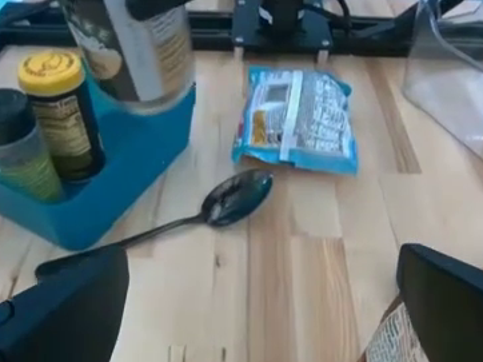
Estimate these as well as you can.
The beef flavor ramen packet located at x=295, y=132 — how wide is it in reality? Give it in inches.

4.1 in

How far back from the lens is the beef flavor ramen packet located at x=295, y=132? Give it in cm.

40.0 cm

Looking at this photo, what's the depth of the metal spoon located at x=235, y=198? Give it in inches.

14.2 in

